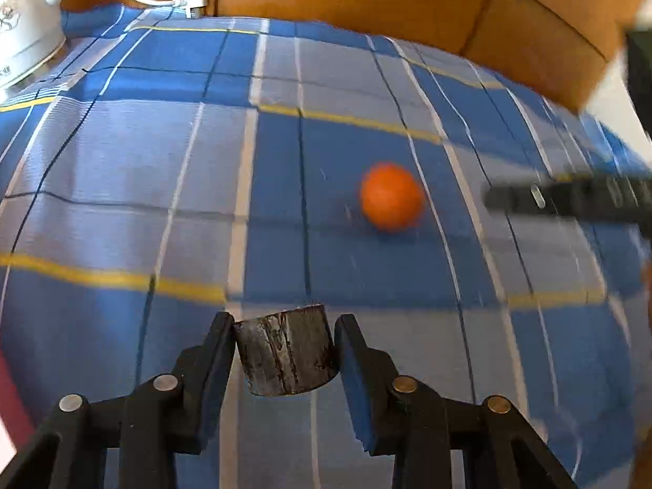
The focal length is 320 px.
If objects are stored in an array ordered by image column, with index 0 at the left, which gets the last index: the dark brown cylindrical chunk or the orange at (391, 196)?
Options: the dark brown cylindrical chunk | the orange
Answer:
the orange
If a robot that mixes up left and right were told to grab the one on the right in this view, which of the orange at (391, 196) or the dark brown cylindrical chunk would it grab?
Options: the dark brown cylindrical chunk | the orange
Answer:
the dark brown cylindrical chunk
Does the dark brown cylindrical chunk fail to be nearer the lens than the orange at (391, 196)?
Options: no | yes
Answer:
no
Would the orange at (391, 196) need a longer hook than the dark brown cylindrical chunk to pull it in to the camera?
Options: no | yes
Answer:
yes
